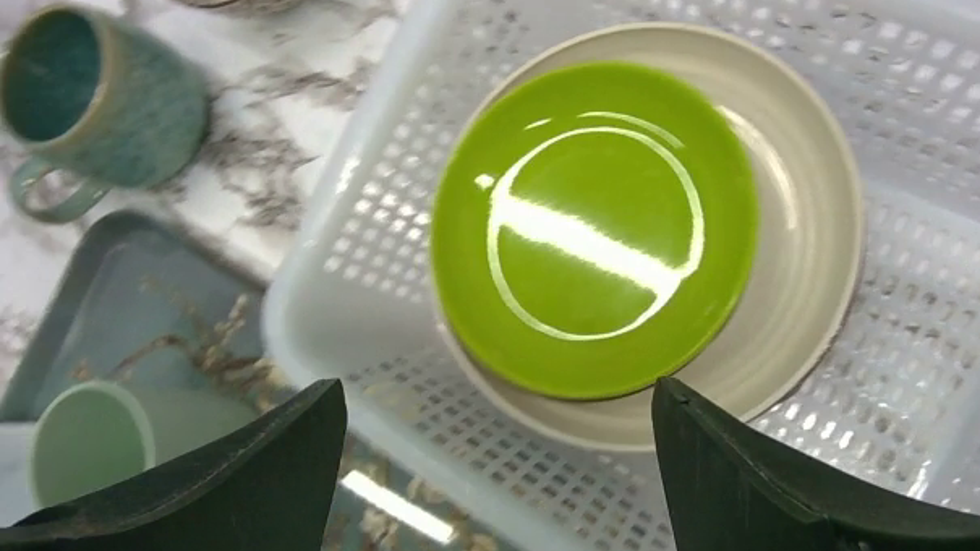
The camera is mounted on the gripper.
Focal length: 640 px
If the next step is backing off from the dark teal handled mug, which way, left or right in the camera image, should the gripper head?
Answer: right
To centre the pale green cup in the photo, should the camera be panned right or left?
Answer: left
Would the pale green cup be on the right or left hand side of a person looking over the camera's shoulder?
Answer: left
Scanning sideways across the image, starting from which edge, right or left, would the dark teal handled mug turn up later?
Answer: right
